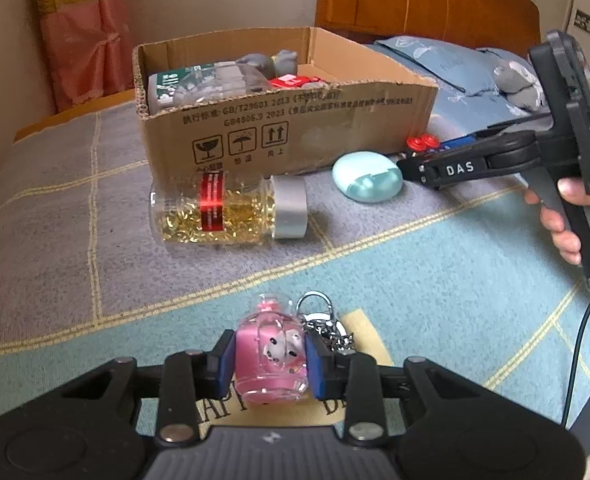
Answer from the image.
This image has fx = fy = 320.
Query: Of the bed at (59, 213) and point (450, 130), which one is farther from the camera? Reply in plain English.
Result: I'd go with point (450, 130).
Query: Please tell me whether point (453, 29) or point (67, 261) is farther from the camera. Reply in plain English.
Result: Point (453, 29) is deeper.
Query: Tell me if point (230, 114) is farther away than point (302, 404).
Result: yes
Query: I want to know how far the bed at (59, 213) is from point (302, 404). Reply in plain English.
Result: About 22.8 cm.
Query: what is distance of point (258, 251) to the camera
Reply in plain English.
Result: About 20.6 cm.
Query: So how far away from us is point (437, 131) in this picture? Reply in plain English.
Result: It's about 35.9 cm away.
Query: Next, the distance between point (67, 261) and point (258, 251). Reply in plain English.
Result: Close to 13.4 cm.
